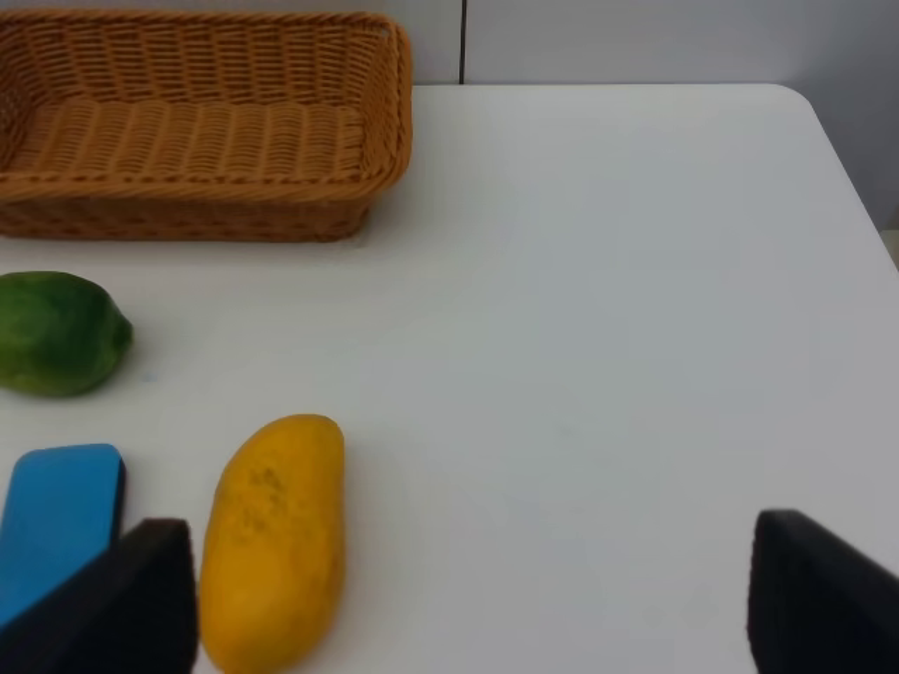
Query: Would the hand remain short of the blue eraser following a 0.47 m forward move along its axis?
Result: No.
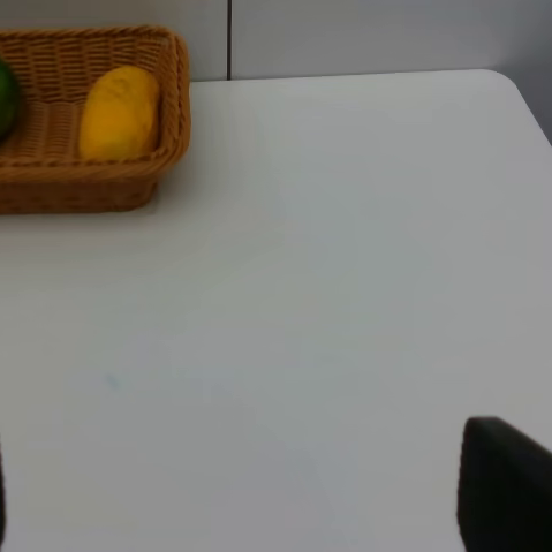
Query: Would the hand remain short of the tan basket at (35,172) following a 0.5 m forward move along its axis?
Result: No.
